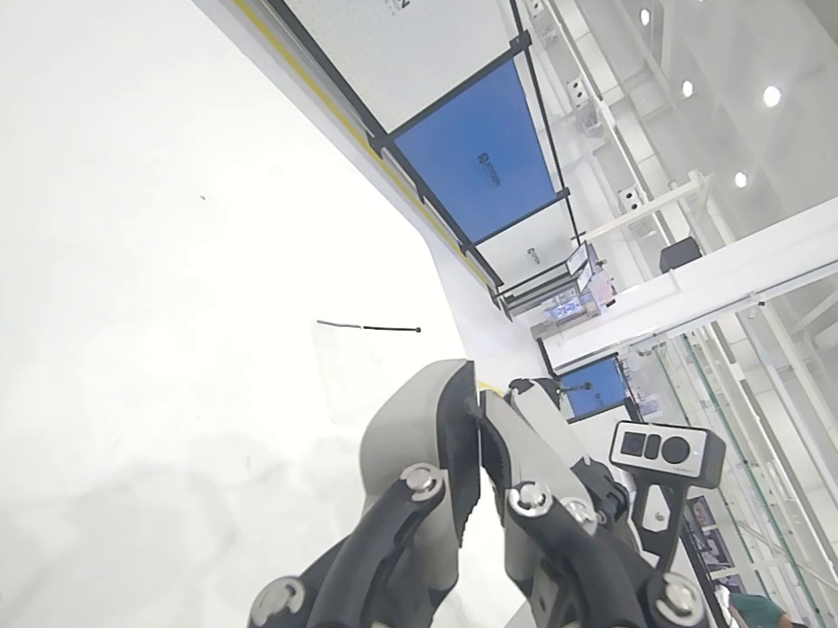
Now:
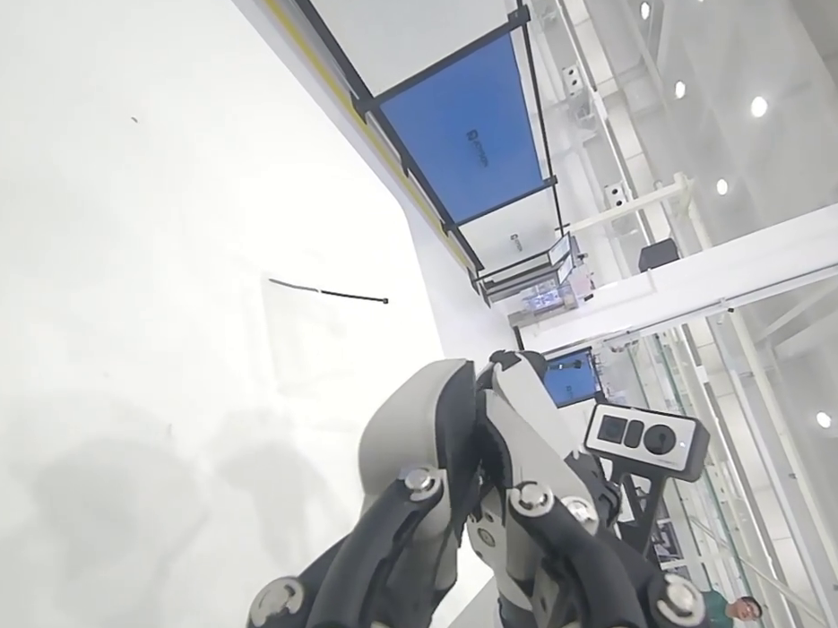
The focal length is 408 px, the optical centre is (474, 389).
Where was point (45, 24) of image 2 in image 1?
[118, 120]
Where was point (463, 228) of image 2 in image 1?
[481, 247]
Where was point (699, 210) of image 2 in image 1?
[718, 205]
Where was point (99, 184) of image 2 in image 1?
[175, 255]
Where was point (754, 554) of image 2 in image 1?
[812, 558]
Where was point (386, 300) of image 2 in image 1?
[419, 329]
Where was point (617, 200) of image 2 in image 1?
[633, 204]
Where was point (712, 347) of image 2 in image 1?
[745, 343]
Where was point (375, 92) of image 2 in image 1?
[389, 129]
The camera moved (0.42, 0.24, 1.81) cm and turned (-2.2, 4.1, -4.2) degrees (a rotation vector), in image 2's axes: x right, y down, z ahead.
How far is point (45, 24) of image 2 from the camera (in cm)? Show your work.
In image 1: (118, 120)
Lens distortion: too large to triangulate
Depth by eye ≈ 18.4 cm
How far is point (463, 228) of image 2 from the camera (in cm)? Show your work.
In image 1: (481, 247)
Lens distortion: small
Without the rotation = (481, 247) rotated by (2.2, -4.1, 4.2) degrees = (463, 229)
Shift in y = 229 - 228 = 1 px, too small to triangulate
Depth by eye ≈ 336.5 cm
